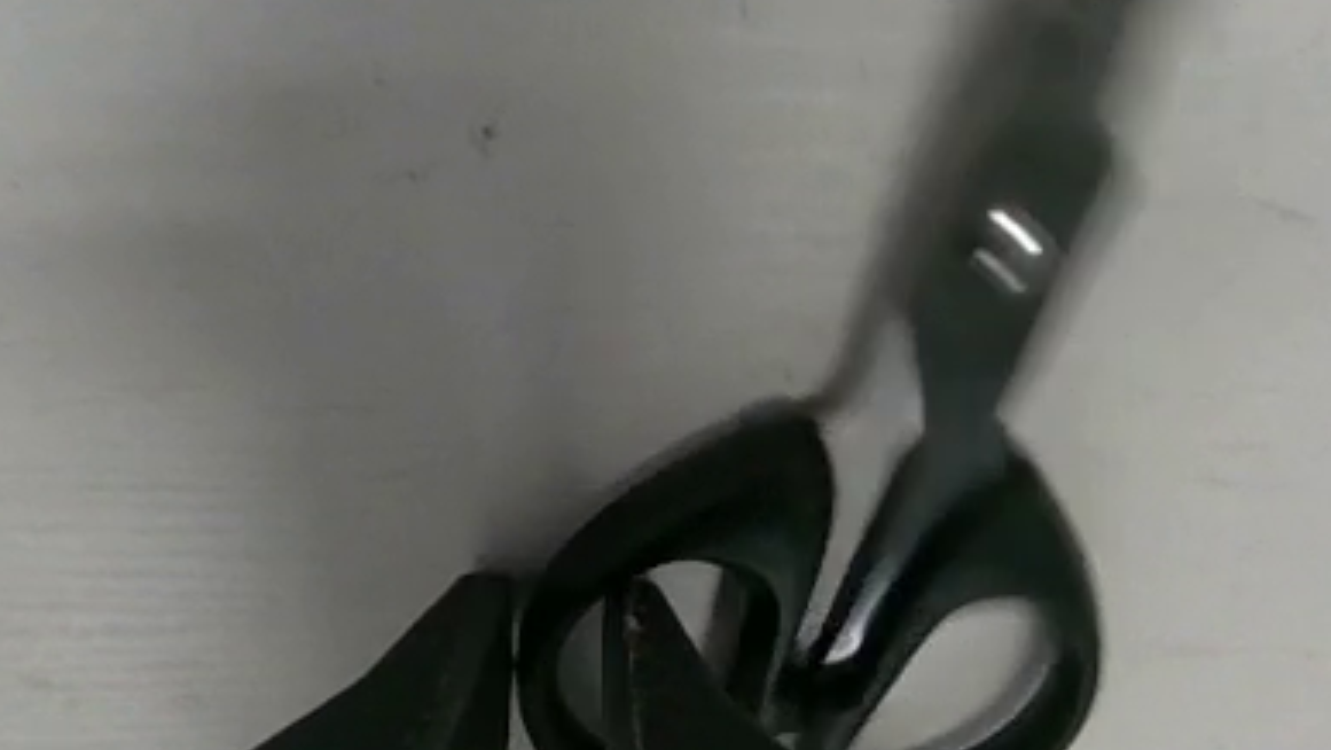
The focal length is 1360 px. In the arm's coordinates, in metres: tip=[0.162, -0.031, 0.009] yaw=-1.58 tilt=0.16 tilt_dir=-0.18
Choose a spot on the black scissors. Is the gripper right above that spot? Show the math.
Black scissors: at (913, 541)
Going straight down, the gripper lands at: (555, 608)
Offset right in the image ≈ 0.037 m
Offset up in the image ≈ 0.012 m
Image right, in the arm's axes = (cos(yaw), sin(yaw)) = (cos(-1.58), sin(-1.58)) = (-0.009, -1.000)
Image up, in the arm's axes = (-sin(yaw), cos(yaw)) = (1.000, -0.009)
Move = offset right * image right + offset up * image up = 0.037 * (-0.009, -1.000) + 0.012 * (1.000, -0.009) = (0.012, -0.037) m
Goal = tip + move = (0.162, -0.031) + (0.012, -0.037) = (0.174, -0.068) m
Distance to move = sqrt(0.012^2 + (-0.037)^2) = 0.039 m
Lined up (within 0.02 m)? 0.039 >= 0.02, so no
